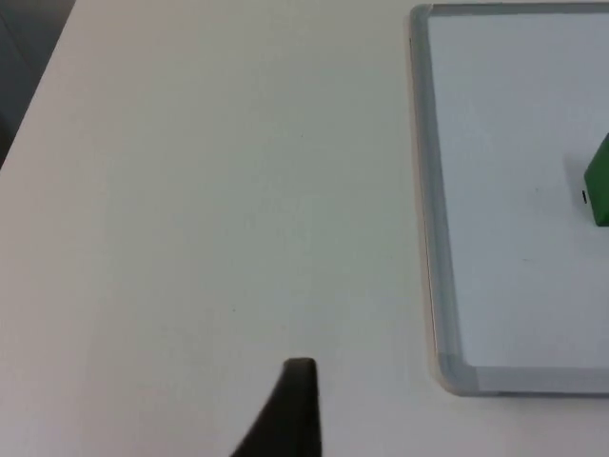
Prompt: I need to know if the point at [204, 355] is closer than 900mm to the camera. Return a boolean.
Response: true

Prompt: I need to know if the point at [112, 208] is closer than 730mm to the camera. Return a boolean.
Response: true

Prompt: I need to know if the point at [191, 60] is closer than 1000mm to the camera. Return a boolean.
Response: true

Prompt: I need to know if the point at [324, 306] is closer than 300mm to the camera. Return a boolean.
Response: false

